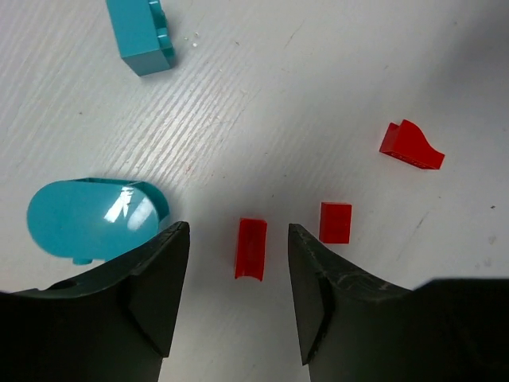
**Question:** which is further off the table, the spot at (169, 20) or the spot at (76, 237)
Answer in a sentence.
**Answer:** The spot at (76, 237) is higher.

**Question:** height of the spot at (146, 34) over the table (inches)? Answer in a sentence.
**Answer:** It's 1.2 inches up.

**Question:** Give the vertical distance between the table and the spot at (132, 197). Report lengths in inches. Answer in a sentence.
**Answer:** It's 1.2 inches up.

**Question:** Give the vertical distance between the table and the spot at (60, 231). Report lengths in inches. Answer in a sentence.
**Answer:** It's 1.2 inches up.

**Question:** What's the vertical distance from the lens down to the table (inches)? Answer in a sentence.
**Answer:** It's 7.3 inches up.

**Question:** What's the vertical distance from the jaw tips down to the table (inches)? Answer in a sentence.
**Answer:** The drop is 1.6 inches.

